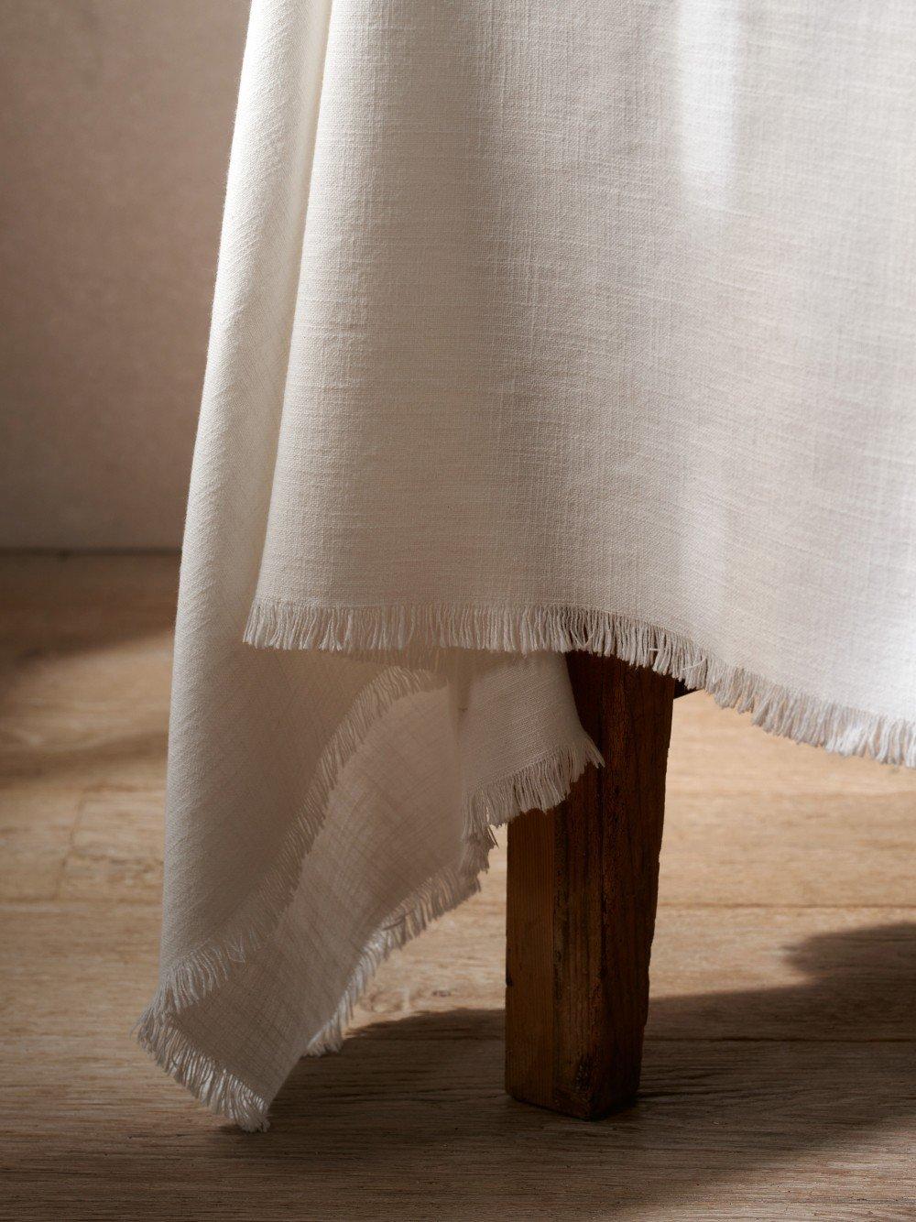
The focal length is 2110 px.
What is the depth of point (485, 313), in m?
1.036
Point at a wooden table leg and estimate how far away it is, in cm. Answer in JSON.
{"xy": [590, 903], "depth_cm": 116.4}
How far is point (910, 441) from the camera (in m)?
0.942
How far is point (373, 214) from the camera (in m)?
1.023
